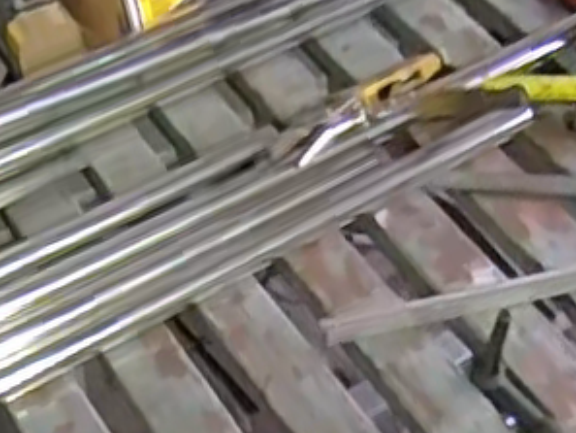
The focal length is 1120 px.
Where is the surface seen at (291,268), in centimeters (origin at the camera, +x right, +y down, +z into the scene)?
(0.2, 3.9, 83.0)

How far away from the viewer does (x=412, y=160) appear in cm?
87.0

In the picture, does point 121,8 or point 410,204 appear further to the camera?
point 121,8

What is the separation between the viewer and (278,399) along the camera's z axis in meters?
0.765

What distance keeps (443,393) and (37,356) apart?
0.283m

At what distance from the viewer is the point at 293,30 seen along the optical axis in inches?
39.17

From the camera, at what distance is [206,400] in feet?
2.514

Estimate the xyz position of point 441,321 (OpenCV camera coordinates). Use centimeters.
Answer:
(11.0, 7.7, 82.5)

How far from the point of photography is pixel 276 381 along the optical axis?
77.4 centimetres

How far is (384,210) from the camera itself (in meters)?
0.859

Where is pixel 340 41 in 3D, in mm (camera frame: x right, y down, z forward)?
(43, -146, 964)

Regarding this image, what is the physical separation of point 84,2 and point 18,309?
284mm

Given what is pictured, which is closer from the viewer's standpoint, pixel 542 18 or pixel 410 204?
pixel 410 204

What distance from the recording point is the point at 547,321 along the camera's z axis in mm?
799

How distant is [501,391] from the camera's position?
0.770m

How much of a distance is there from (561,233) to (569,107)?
0.375 ft

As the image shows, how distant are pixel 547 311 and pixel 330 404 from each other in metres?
0.171

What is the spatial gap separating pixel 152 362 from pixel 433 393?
196 mm

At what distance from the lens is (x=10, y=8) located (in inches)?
35.70

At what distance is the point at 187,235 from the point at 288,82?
190mm
